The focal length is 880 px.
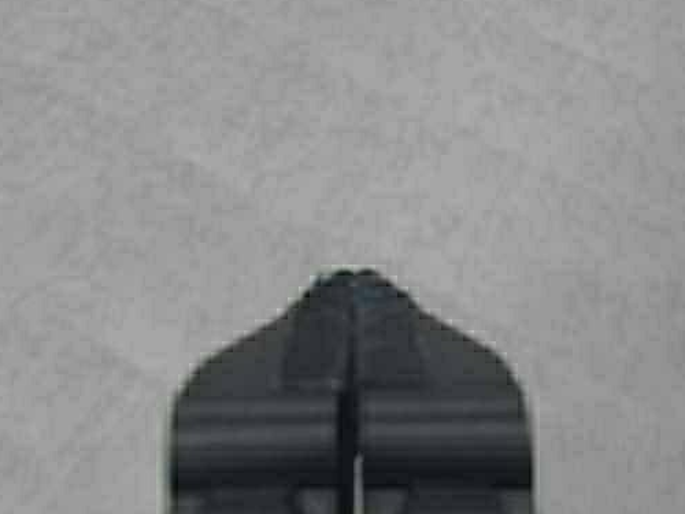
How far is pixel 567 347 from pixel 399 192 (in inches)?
13.14

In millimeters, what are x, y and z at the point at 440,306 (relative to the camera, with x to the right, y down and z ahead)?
(134, 67, 1199)

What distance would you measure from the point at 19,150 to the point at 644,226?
927 mm

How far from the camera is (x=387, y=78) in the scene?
1.437 m

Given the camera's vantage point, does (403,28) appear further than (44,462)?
Yes

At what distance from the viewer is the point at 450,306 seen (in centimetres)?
120.2

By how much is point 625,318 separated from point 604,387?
0.119 m

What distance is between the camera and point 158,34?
4.701 ft

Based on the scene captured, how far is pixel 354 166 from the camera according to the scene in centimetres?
132.2

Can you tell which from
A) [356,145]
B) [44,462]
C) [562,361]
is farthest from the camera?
[356,145]

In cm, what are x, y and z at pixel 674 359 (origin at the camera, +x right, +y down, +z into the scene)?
(45.9, 14.3, 119.5)

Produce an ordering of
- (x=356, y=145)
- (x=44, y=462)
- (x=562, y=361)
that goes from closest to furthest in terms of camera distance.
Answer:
(x=44, y=462) → (x=562, y=361) → (x=356, y=145)

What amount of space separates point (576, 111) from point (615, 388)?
0.511m

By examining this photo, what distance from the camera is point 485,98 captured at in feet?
4.726

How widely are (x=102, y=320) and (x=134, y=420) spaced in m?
0.145

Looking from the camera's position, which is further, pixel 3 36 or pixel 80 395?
pixel 3 36

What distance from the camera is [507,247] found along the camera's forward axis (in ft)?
4.168

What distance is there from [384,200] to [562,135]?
0.340 metres

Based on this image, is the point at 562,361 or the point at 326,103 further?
the point at 326,103

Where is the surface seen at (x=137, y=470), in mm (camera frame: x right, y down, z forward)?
(-236, 247, 1032)

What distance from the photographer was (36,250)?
46.62 inches

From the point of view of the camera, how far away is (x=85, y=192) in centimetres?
124.2

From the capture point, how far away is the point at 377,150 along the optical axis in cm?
134.6
